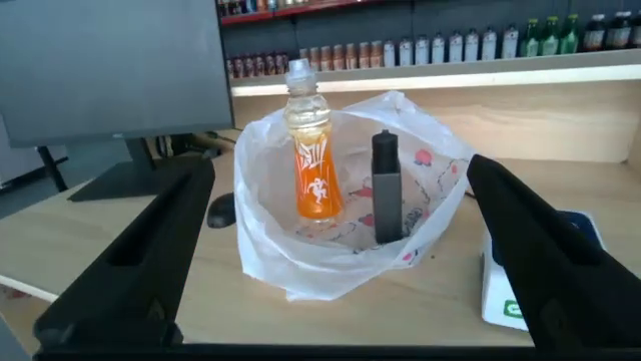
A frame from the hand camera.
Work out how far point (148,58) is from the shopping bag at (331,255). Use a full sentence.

Measured point to point, point (148,58) and the shopping bag at (331,255) are 55.2 centimeters apart.

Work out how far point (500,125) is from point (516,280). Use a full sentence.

Measured point to point, point (500,125) and point (516,280) are 60.8 centimeters apart.

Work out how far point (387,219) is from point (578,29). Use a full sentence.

Measured point to point, point (387,219) and point (578,29) are 192.3 centimeters apart.

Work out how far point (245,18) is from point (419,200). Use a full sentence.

Measured point to point, point (245,18) and point (419,200) are 202.3 centimeters apart.

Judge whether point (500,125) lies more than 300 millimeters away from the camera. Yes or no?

Yes

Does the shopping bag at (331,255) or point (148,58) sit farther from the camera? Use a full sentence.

Of the shopping bag at (331,255) and point (148,58), the more remote from the camera is point (148,58).

